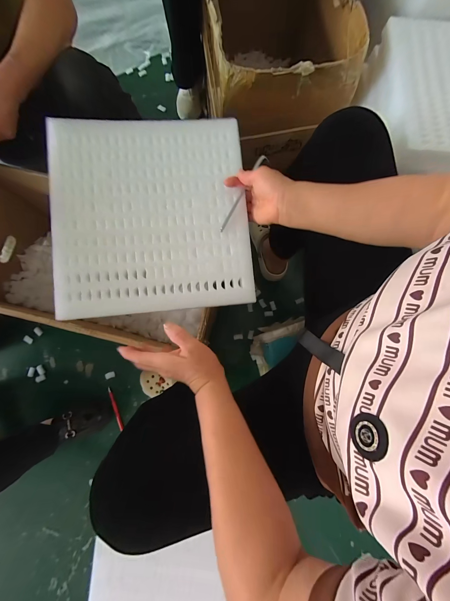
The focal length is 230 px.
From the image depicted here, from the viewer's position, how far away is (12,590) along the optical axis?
62.4cm

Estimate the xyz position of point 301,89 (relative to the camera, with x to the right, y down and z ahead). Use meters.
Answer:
(0.170, -0.464, 0.517)

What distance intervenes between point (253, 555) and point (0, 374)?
0.92 meters

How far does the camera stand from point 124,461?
1.299 ft

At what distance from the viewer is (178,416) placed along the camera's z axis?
1.739 feet

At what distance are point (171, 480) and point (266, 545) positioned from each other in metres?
0.20

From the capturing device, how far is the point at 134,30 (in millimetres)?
987

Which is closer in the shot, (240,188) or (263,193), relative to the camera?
(263,193)

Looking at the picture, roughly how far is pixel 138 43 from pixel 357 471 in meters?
1.53

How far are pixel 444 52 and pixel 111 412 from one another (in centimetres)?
123.2

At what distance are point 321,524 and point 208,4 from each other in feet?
4.52

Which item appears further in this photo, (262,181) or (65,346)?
(65,346)

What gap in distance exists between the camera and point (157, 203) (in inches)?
16.31

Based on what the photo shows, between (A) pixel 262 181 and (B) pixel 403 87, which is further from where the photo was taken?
(B) pixel 403 87

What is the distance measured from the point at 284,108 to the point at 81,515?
1.22 m

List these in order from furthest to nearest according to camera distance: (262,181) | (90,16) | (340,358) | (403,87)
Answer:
1. (90,16)
2. (403,87)
3. (262,181)
4. (340,358)

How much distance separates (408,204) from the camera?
317 millimetres

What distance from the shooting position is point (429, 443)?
156mm

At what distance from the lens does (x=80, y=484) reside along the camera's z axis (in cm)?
69.3

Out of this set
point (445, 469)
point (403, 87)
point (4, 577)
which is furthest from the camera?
point (4, 577)

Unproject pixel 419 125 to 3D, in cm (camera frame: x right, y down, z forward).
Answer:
(49.6, -44.8, 59.8)

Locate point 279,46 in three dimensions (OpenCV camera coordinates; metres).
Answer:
(0.178, -0.832, 0.768)

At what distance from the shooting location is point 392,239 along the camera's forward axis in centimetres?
34.8
